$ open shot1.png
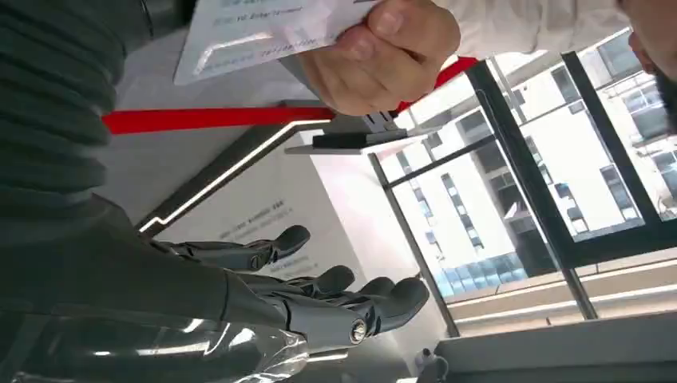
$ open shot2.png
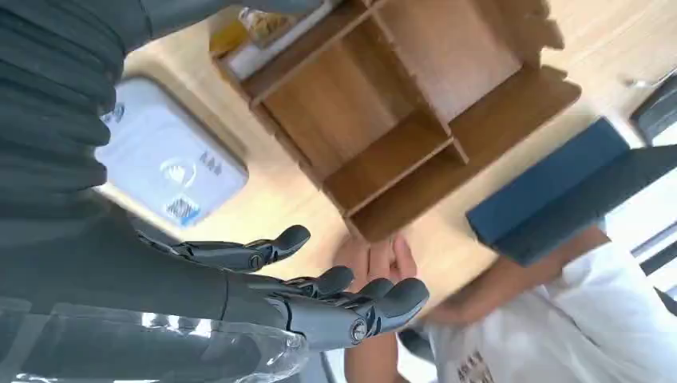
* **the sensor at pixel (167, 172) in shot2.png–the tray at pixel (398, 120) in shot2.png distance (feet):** 0.7
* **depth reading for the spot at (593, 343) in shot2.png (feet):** 1.8
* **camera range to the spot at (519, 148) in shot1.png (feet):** 9.3
